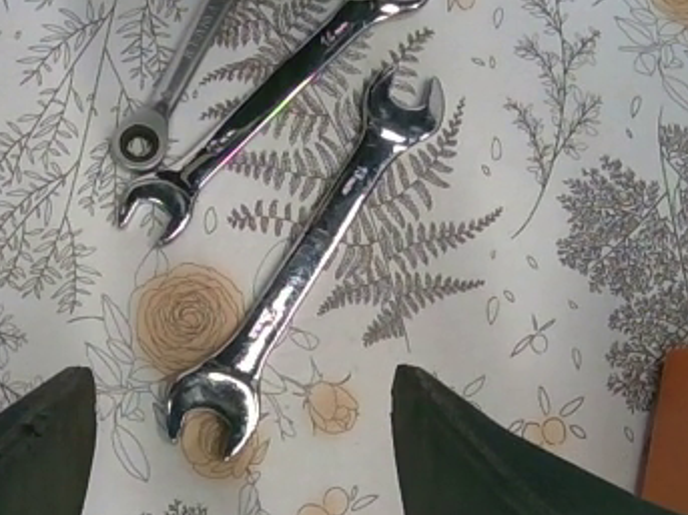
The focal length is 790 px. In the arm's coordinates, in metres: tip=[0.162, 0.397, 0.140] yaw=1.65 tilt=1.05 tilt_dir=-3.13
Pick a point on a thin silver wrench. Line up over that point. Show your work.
Thin silver wrench: pixel (139, 145)
Spot straight below the gripper: (210, 401)
Error right in the image ~ -0.026 m
Error up in the image ~ 0.088 m
Image right, in the arm's axes = (cos(yaw), sin(yaw)) = (cos(1.65), sin(1.65)) = (-0.079, 0.997)
Image up, in the arm's axes = (-sin(yaw), cos(yaw)) = (-0.997, -0.079)
Move = error right * image right + error up * image up = -0.026 * (-0.079, 0.997) + 0.088 * (-0.997, -0.079) = (-0.086, -0.033) m
New position = tip + move = (0.162, 0.397) + (-0.086, -0.033) = (0.076, 0.364) m
Distance to move = sqrt((-0.086)**2 + (-0.033)**2) = 0.092 m
Lined up already (within 0.02 m)? 0.092 >= 0.02, so no
